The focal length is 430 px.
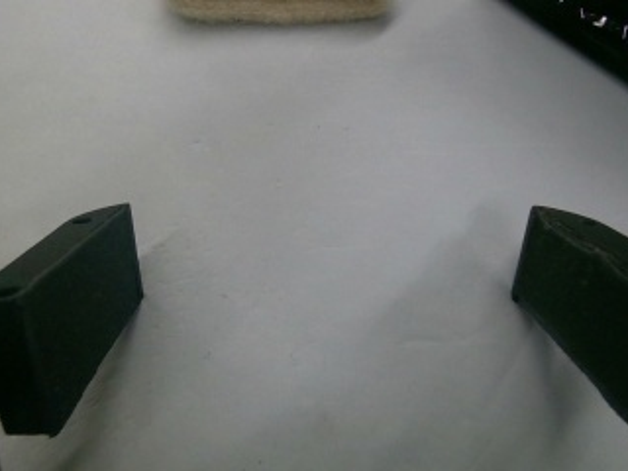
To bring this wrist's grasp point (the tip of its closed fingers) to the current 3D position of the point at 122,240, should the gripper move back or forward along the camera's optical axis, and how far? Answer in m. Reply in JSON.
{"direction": "back", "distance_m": 0.028}

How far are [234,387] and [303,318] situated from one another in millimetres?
21

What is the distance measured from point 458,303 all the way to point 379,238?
2.4 cm

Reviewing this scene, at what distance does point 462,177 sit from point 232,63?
0.249 feet

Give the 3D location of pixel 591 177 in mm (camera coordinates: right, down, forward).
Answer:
(77, -16, 119)

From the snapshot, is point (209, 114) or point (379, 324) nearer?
point (379, 324)

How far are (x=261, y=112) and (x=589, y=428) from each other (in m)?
0.110

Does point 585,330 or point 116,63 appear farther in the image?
point 116,63

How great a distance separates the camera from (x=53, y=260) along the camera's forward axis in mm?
62

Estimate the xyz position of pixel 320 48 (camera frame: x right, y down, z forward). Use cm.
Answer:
(0.2, -5.9, 13.4)

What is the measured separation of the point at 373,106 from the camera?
0.125 m

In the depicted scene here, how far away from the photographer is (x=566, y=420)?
0.300 feet

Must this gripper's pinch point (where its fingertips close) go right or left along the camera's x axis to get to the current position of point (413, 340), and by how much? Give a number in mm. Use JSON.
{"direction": "right", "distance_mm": 21}

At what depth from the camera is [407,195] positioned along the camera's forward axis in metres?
0.113

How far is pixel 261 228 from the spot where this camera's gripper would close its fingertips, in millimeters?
15

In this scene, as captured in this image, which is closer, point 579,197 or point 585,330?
point 585,330

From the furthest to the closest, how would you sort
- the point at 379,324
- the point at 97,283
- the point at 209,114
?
the point at 209,114 > the point at 379,324 > the point at 97,283

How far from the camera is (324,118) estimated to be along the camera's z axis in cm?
12.3

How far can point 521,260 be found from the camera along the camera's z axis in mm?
90

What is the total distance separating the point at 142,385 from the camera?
0.089 metres

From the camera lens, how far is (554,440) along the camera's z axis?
0.090 meters

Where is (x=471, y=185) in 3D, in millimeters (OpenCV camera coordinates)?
(42, -13, 116)

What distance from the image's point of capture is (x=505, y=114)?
0.417 feet

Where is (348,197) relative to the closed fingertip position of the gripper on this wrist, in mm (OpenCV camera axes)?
(8, -5, 4)

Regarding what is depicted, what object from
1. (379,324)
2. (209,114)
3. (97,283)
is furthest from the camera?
(209,114)

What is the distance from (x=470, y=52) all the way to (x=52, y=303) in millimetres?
135

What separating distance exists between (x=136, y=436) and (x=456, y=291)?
77mm
